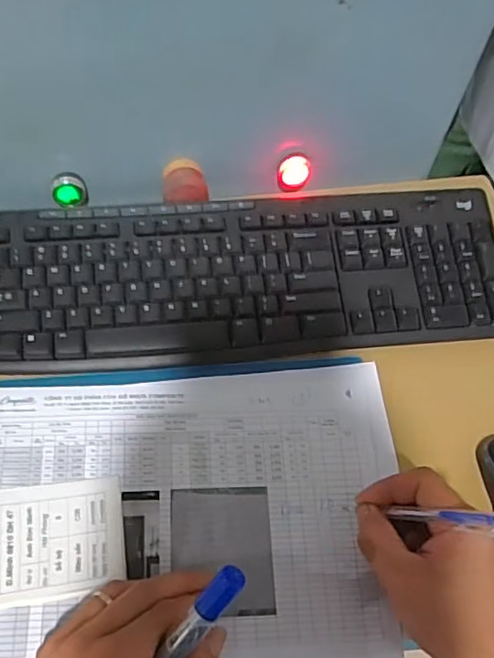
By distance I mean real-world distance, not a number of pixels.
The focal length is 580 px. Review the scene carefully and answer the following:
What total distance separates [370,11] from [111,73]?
18.9 centimetres

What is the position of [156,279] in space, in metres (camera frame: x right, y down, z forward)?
(-0.073, -0.038, 0.473)

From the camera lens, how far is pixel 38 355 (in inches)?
17.29

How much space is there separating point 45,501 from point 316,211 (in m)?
0.33

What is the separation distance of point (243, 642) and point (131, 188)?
39.1 centimetres

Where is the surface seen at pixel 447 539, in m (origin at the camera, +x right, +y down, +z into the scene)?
(0.121, 0.128, 0.339)

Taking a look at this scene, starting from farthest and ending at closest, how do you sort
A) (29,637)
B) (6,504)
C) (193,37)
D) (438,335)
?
(438,335)
(193,37)
(6,504)
(29,637)

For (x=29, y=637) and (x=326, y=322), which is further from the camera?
(x=326, y=322)

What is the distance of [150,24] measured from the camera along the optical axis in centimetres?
42.5

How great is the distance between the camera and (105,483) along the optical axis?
0.41 meters

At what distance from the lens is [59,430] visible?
1.391 ft

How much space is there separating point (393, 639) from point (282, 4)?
439 millimetres

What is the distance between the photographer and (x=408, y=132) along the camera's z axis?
1.816 ft

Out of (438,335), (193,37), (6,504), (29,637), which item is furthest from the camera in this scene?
(438,335)

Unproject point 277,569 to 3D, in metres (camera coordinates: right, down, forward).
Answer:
(0.021, 0.170, 0.389)

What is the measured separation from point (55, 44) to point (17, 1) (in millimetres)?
36

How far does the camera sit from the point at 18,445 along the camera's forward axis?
1.365 ft

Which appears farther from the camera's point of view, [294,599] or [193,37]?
[193,37]

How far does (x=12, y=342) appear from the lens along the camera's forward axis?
44.0 centimetres

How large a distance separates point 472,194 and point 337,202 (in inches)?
4.90

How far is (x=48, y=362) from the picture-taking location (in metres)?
0.44

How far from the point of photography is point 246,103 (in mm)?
493
